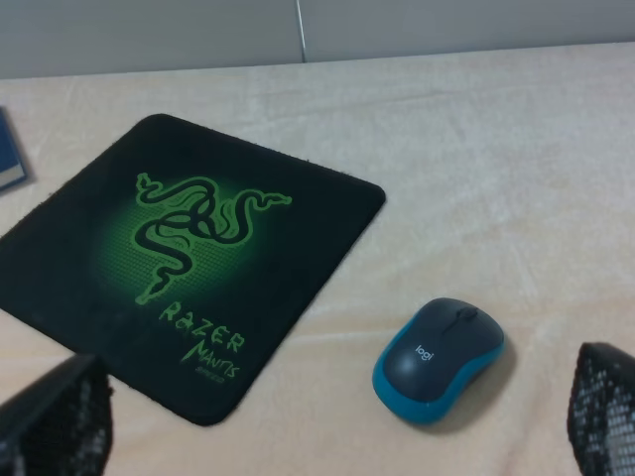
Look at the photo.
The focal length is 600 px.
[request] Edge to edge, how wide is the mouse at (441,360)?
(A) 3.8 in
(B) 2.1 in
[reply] B
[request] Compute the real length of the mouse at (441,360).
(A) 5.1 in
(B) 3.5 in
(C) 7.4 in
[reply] B
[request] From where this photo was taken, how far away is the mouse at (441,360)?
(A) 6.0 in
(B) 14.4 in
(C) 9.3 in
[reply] B
